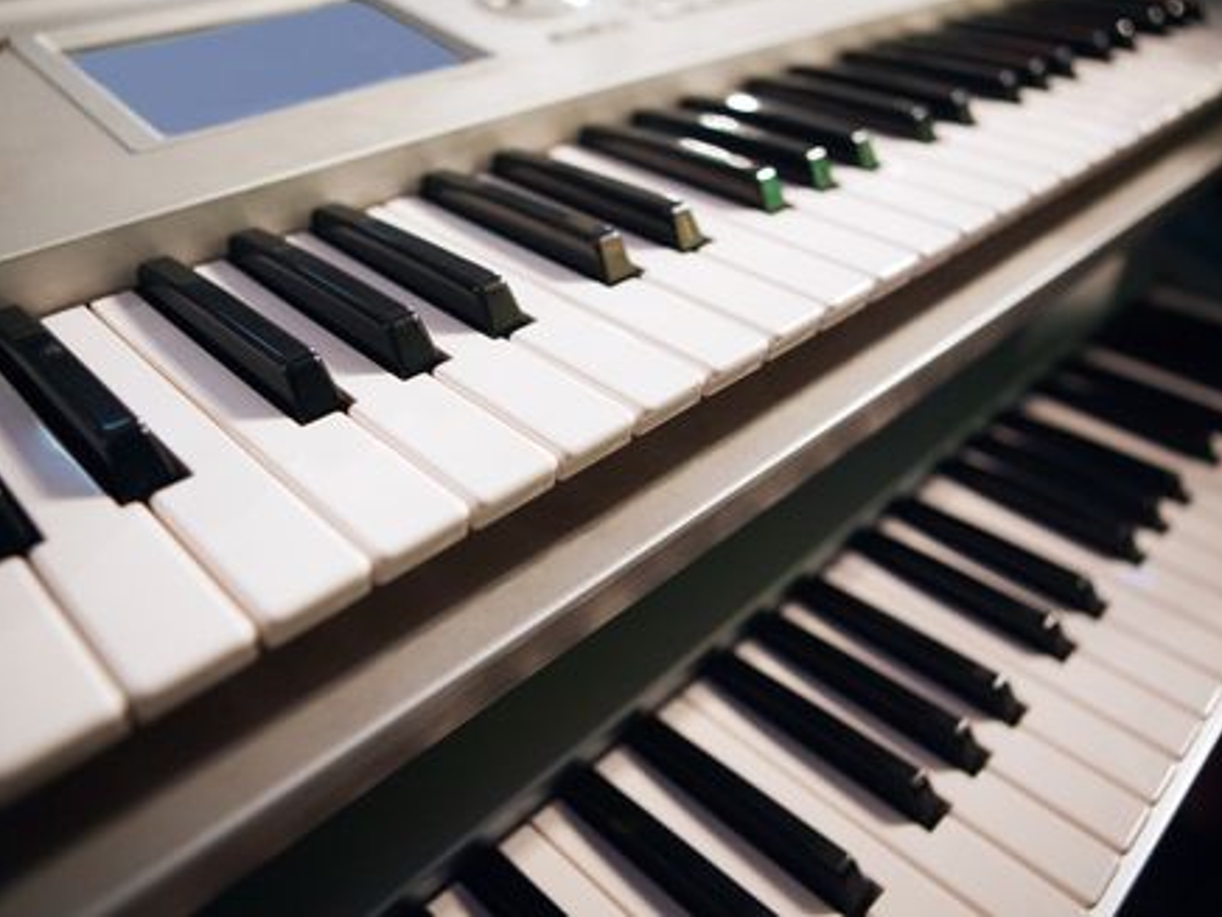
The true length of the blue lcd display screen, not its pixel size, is 11.3 cm.
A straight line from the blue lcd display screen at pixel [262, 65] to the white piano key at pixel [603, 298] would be 15.2 cm long.
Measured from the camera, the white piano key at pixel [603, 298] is 34.8 cm away.
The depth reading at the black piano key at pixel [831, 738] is 39.8 cm.
